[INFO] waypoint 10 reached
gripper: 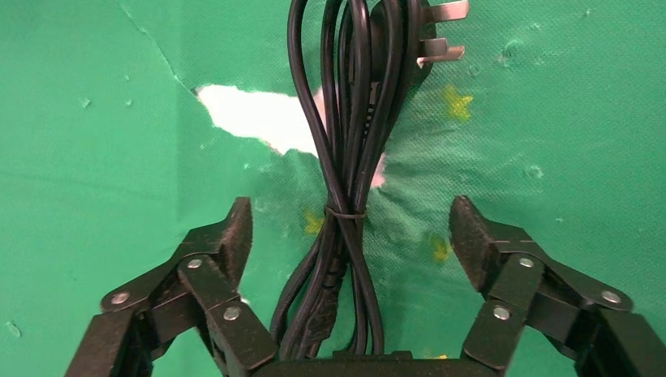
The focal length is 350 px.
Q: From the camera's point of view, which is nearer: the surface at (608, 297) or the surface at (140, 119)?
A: The surface at (608, 297).
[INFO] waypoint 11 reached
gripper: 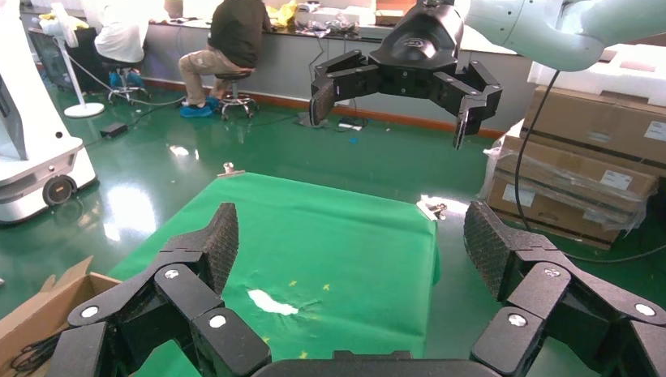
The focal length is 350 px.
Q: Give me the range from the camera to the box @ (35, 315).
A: 51.4 cm.
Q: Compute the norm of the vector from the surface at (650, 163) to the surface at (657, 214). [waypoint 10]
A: 2.2 cm.
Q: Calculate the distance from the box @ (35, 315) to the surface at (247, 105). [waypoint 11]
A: 298.6 cm.
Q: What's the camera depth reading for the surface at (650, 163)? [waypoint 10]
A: 14.6 cm.
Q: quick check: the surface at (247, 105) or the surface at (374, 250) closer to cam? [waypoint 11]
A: The surface at (374, 250).
